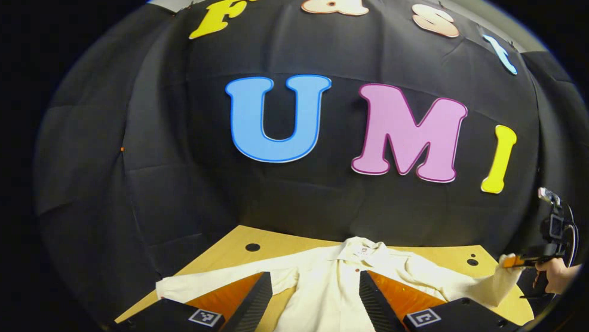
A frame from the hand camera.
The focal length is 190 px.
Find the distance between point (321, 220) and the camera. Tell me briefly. From the lens, point (321, 220) is about 65.4 cm away.
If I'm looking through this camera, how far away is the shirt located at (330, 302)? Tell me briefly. Along the camera's viewing axis, the shirt located at (330, 302) is 34.1 cm out.
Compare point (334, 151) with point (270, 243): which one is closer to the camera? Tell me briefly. Between point (334, 151) and point (270, 243), the lens is nearest to point (334, 151).
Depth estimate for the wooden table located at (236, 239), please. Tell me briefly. The depth of the wooden table located at (236, 239) is 68.9 cm.
